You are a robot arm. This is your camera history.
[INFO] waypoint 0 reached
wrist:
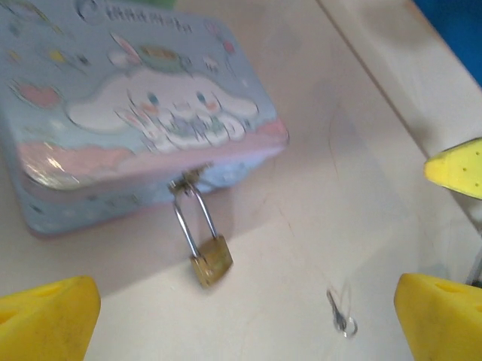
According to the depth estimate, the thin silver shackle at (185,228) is 19.5 centimeters from the camera.
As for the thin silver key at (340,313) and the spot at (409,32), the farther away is the spot at (409,32).
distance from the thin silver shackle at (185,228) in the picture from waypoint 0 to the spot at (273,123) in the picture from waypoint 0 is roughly 10.1 centimeters
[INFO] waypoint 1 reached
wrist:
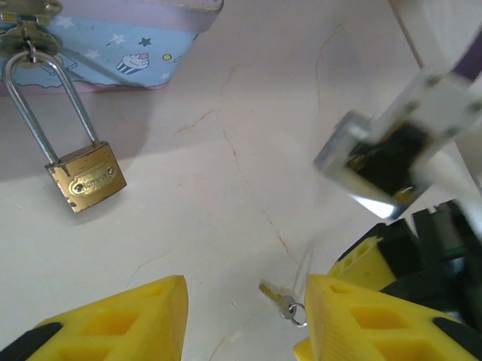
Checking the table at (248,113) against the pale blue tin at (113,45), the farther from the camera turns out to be the table.
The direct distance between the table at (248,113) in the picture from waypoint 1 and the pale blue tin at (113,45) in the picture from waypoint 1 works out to 12.1 centimeters.
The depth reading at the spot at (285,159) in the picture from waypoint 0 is 33.6 centimeters.
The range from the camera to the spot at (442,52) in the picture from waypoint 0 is 59.7 centimeters.
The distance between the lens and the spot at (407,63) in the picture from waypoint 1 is 47.5 centimeters.
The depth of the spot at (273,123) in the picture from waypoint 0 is 22.5 centimeters.
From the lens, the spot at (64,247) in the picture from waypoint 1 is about 14.4 centimeters away.
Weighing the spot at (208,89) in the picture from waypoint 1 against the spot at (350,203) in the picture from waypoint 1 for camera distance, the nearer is the spot at (208,89) in the picture from waypoint 1.
